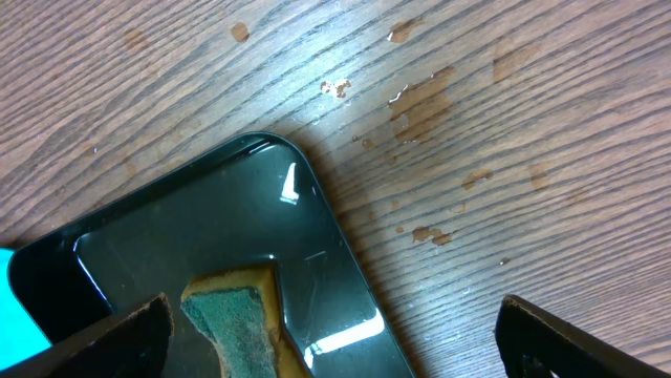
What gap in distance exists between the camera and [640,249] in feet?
0.65

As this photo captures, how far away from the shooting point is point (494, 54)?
179 millimetres

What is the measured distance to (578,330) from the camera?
7.1 centimetres

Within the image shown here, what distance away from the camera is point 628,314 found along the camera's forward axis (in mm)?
211

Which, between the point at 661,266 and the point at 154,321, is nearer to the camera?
the point at 154,321

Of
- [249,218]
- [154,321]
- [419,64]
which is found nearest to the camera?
[154,321]

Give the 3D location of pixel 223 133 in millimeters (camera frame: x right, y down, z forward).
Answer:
(-64, -32, 201)

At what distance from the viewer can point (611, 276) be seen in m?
0.20

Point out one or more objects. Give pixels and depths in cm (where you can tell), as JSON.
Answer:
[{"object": "sponge", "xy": [236, 321]}, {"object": "black tray", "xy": [157, 252], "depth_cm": 22.2}]

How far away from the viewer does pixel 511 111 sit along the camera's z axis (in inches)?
7.32

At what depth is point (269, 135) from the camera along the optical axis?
19.2 centimetres

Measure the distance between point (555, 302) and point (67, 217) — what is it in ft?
1.05

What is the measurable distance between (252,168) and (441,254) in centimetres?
12.7

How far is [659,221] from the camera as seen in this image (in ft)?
0.64

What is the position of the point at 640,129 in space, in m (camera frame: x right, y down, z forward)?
(0.167, -0.031, 0.183)

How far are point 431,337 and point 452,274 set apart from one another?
0.157 feet

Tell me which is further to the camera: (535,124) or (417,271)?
(417,271)

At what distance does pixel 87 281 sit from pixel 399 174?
0.725ft
